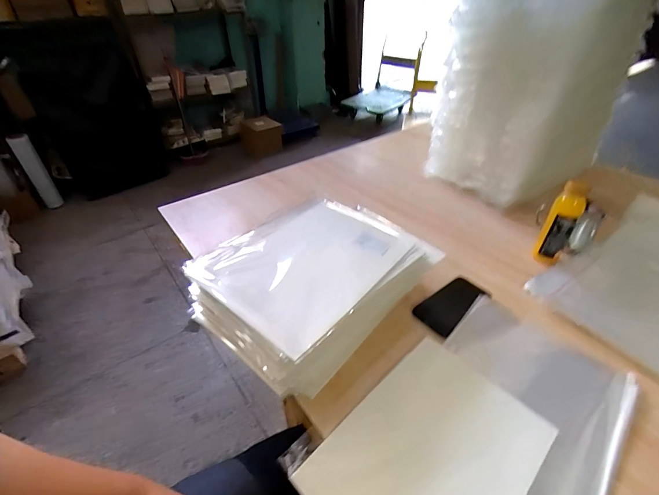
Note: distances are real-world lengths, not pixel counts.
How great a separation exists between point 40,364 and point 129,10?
180.6 centimetres

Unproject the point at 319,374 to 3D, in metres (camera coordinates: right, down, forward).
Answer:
(-0.013, 0.178, 0.485)

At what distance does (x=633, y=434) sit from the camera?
451mm

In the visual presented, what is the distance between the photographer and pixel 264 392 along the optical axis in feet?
4.197

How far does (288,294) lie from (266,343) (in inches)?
3.37

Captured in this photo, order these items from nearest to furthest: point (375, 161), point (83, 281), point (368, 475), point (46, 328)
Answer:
point (368, 475)
point (375, 161)
point (46, 328)
point (83, 281)

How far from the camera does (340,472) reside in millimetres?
431

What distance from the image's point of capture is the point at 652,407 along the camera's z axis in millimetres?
473

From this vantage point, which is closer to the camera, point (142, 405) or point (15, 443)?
point (15, 443)

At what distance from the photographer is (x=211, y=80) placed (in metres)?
2.291

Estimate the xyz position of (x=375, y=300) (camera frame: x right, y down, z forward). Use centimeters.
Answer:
(6.8, 7.8, 50.8)

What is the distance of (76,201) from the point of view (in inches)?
81.86

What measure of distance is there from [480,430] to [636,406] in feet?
0.745

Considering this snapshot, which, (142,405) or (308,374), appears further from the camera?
(142,405)

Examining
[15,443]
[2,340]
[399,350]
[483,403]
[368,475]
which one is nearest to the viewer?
[15,443]

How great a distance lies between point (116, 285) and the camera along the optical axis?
170.6 centimetres

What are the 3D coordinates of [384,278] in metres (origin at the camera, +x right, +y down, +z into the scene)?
(0.083, 0.046, 0.515)

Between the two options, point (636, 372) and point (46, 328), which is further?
point (46, 328)

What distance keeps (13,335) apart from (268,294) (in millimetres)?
1332

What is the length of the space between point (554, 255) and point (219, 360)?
4.082ft

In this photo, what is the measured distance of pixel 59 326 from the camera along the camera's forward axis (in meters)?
1.516

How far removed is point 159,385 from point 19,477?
4.105 ft

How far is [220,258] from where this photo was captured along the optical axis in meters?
0.537
